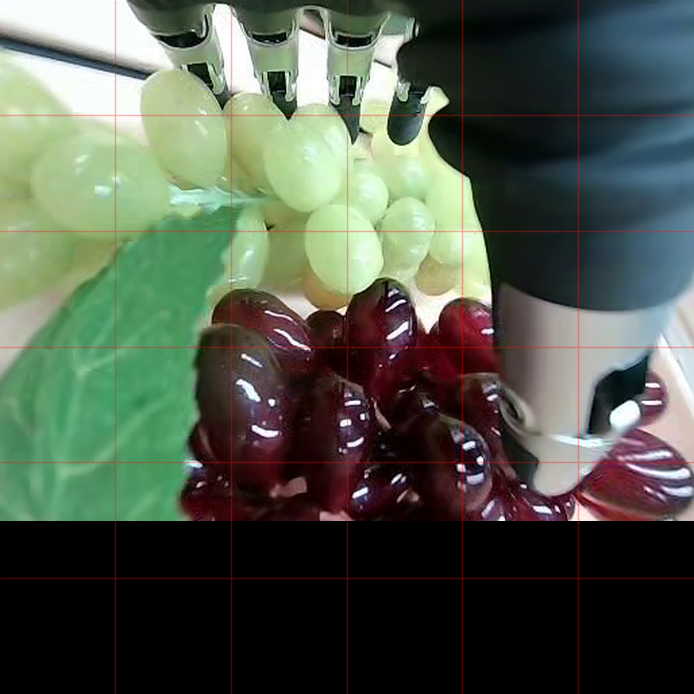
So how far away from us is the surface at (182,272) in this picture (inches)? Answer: ~3.8 inches
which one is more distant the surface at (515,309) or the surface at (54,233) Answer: The surface at (54,233)
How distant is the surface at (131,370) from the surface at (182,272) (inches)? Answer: ~1.0 inches
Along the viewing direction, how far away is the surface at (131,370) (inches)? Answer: ~3.2 inches
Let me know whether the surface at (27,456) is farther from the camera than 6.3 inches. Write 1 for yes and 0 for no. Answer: 0
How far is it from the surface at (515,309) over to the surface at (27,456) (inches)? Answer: ~3.6 inches
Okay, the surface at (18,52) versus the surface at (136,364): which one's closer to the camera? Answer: The surface at (136,364)
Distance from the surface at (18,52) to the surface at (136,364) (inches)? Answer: ~5.1 inches
